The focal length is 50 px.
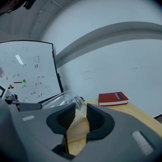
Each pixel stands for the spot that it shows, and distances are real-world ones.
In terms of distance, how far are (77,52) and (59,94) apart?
69.4 centimetres

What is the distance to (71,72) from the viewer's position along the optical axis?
2.627ft

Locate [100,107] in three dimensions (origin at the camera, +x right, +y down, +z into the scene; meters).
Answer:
(0.038, 0.052, 0.084)

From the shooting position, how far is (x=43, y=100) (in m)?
0.489

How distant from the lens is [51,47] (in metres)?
0.617

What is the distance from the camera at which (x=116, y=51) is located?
0.416 meters

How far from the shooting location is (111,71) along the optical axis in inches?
19.62

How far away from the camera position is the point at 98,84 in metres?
0.609

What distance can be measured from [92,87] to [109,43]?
0.604m

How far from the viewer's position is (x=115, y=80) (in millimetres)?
488

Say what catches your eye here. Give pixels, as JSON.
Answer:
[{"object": "container", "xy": [64, 97]}]

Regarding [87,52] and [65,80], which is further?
[65,80]

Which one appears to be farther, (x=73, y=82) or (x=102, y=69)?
(x=73, y=82)

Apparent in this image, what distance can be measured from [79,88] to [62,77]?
1.476 ft

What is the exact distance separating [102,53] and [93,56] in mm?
121

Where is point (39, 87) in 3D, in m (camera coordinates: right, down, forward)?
(-0.502, 0.081, 0.474)

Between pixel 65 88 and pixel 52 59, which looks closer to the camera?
pixel 52 59

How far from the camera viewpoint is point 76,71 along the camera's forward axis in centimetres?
74.6
